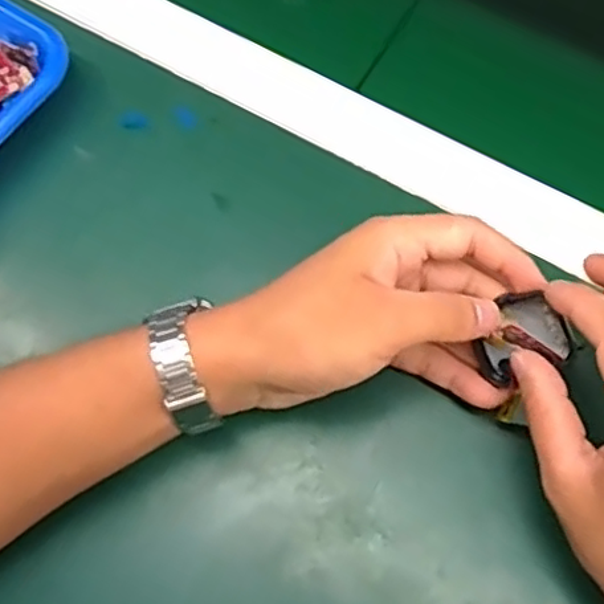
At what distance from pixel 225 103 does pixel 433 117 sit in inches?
5.32

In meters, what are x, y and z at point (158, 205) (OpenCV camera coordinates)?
(-0.076, -0.052, 0.410)

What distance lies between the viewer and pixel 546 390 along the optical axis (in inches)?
12.02

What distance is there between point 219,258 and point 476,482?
172 millimetres

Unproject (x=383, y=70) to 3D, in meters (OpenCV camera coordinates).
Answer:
(0.050, -0.140, 0.449)

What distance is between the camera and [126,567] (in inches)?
13.18

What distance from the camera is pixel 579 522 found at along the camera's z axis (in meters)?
0.28

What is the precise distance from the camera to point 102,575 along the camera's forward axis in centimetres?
33.3

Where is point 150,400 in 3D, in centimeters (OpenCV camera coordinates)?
(-6.1, 3.9, 31.5)

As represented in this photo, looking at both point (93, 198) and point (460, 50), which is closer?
point (93, 198)

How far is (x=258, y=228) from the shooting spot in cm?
40.7

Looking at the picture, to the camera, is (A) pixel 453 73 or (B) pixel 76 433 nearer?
(B) pixel 76 433

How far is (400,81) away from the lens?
1.502 feet

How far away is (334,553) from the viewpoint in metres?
0.34

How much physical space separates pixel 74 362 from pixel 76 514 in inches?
2.83

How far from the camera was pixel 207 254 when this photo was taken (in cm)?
40.2

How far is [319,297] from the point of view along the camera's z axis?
306 mm

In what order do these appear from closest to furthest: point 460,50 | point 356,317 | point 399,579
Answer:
point 356,317, point 399,579, point 460,50

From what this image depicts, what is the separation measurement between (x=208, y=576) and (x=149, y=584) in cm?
2.5

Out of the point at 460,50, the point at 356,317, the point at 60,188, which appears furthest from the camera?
the point at 460,50

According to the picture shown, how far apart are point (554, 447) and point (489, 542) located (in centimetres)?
6.7

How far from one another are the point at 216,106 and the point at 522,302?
0.687ft

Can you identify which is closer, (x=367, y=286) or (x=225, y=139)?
(x=367, y=286)
